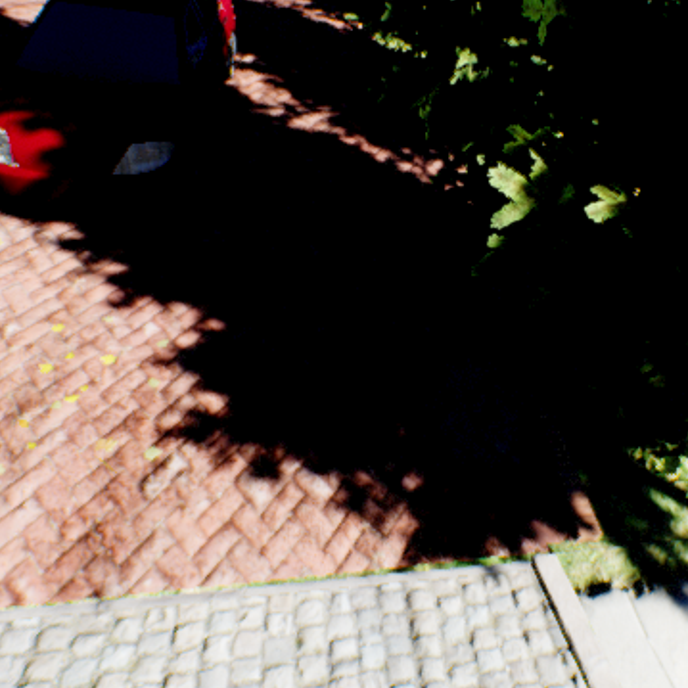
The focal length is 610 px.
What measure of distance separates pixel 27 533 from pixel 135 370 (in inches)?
54.3

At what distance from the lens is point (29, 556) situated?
4.39m

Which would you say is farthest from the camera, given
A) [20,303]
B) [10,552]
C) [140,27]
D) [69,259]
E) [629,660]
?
[140,27]

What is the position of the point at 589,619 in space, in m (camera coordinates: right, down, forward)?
(1.63, 1.76, 4.09)

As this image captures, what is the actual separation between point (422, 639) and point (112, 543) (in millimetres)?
2072

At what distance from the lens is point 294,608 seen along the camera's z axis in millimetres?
4208

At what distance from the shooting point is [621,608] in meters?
4.15

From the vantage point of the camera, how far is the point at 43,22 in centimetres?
675

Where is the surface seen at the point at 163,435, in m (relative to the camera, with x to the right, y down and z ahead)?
(-1.28, 0.62, 5.02)

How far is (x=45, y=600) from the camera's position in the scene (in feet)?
13.9

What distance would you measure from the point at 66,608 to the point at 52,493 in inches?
31.8

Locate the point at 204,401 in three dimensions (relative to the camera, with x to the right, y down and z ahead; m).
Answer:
(-1.05, 0.40, 5.25)

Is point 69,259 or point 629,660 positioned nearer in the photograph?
point 629,660

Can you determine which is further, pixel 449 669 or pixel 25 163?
pixel 25 163

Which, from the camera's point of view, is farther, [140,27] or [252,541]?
[140,27]

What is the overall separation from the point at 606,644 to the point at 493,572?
82 cm

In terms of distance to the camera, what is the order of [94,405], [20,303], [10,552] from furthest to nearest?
[20,303], [94,405], [10,552]

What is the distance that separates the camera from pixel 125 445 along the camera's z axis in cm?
495

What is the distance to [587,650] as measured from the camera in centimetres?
394

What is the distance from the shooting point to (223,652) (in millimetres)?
3993

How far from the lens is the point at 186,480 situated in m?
4.79

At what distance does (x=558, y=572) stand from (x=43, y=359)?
427 cm

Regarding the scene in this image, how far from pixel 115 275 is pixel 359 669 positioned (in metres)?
4.06
